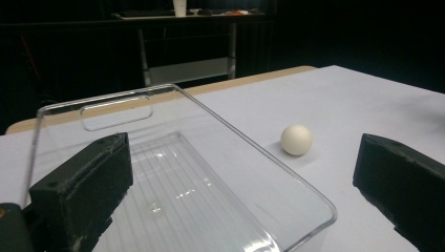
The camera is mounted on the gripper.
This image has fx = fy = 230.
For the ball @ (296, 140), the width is 3.9 cm.
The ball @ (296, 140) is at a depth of 28.2 cm.
